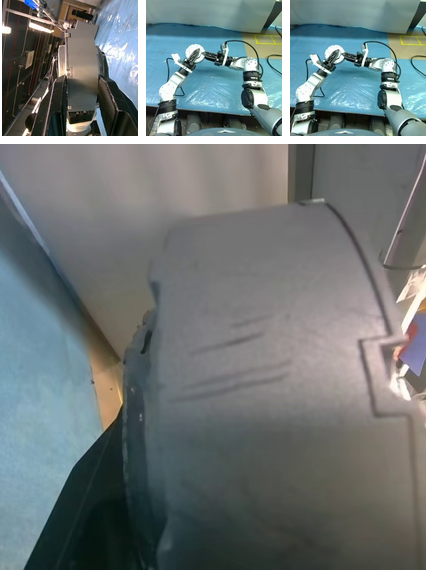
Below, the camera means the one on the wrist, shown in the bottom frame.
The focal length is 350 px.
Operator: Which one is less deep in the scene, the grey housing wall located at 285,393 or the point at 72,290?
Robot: the grey housing wall located at 285,393
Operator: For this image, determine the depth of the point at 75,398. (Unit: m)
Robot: 0.514 meters
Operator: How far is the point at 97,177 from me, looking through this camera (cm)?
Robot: 60.6 centimeters
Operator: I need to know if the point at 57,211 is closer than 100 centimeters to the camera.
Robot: yes
